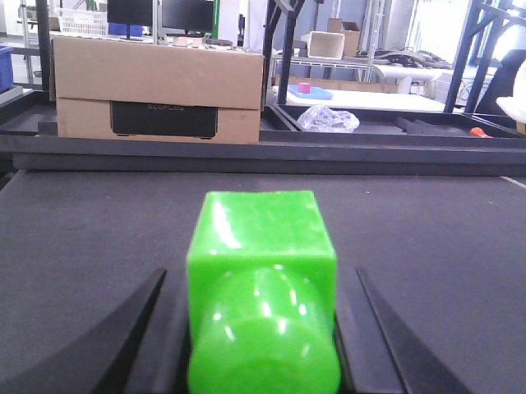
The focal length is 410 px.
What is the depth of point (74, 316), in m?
0.51
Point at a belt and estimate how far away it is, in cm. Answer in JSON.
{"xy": [83, 222], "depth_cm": 71.5}
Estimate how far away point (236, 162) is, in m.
0.99
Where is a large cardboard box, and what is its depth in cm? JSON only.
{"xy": [157, 93], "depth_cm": 91.0}
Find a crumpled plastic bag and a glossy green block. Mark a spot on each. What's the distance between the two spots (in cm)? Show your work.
Crumpled plastic bag: pixel (328, 119), depth ≈ 174.1 cm
Glossy green block: pixel (259, 238), depth ≈ 9.2 cm
Gap across the image ≈ 42.5 cm
Depth gap = 174.1 - 9.2 = 164.9 cm
Total distance = √(gap across the image² + depth gap²) = √(42.5² + 164.9²) = 170.3 cm
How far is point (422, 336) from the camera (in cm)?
53.5
